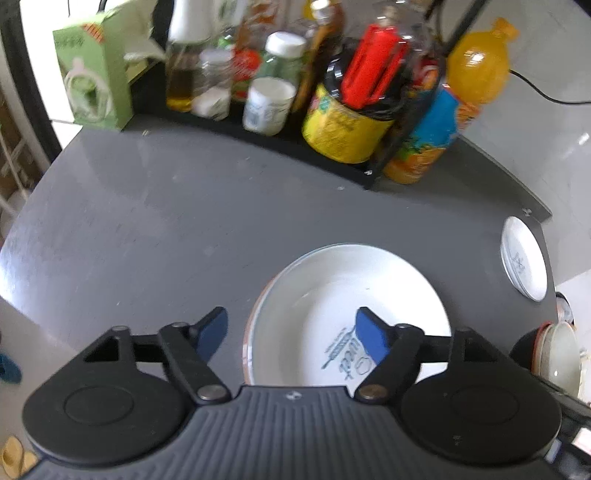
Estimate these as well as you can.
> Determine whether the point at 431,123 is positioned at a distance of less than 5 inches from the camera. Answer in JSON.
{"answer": false}
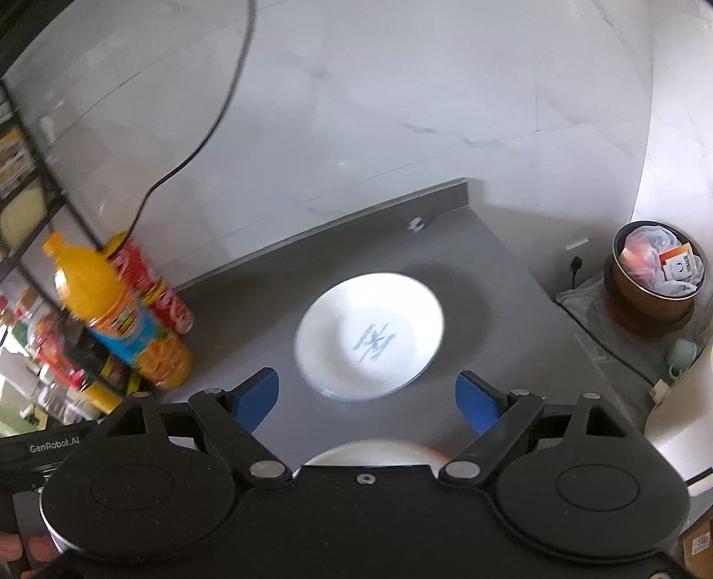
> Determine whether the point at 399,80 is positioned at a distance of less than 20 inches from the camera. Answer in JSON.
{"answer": true}
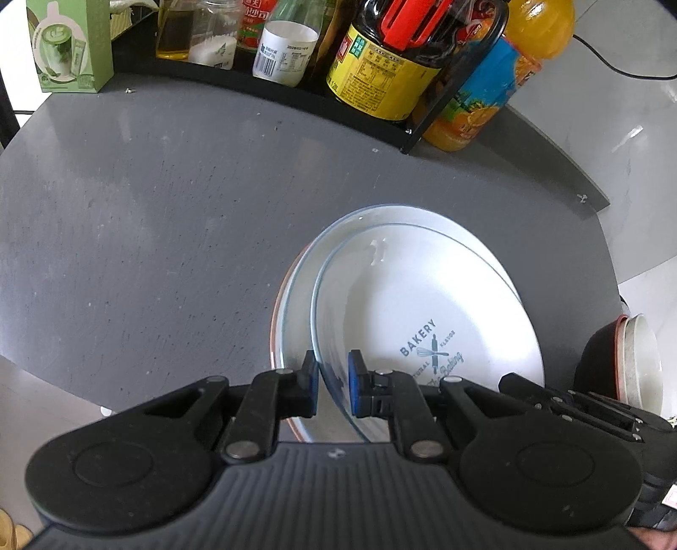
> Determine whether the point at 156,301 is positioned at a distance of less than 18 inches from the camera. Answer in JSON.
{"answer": true}
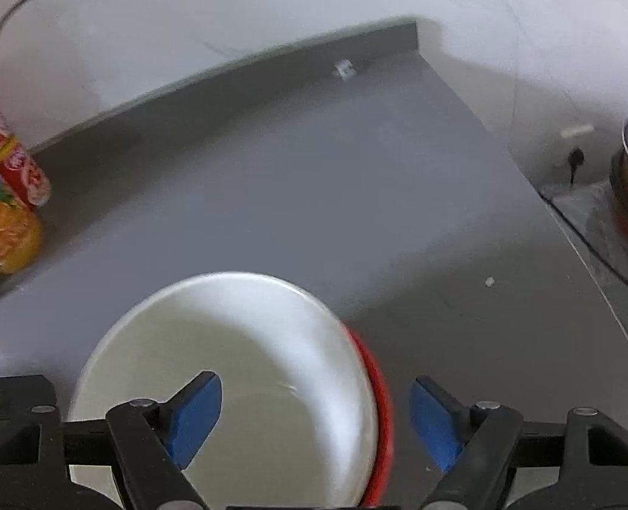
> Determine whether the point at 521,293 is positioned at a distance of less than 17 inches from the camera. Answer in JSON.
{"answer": true}
